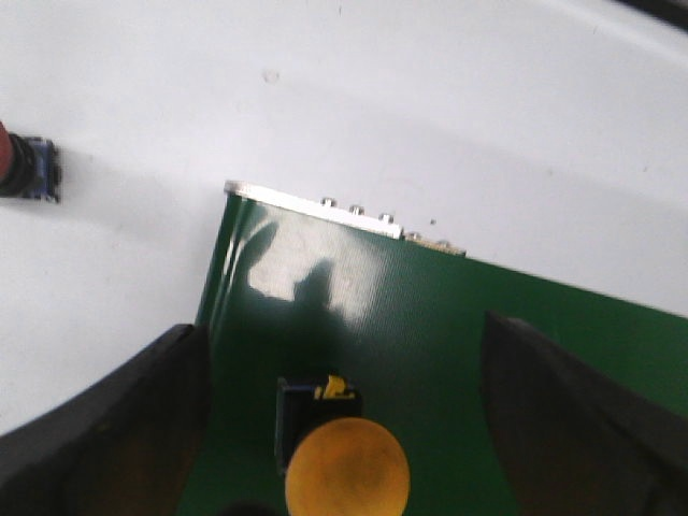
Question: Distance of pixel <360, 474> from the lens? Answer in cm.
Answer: around 16.3 centimetres

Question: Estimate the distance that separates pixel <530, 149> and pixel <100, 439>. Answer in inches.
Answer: around 12.2 inches

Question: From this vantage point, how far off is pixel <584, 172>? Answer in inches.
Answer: around 13.4 inches

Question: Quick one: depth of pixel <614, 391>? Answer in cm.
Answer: around 8.6 centimetres

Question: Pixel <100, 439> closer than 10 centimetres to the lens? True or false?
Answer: true

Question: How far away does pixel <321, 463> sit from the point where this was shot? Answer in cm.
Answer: around 16.3 centimetres

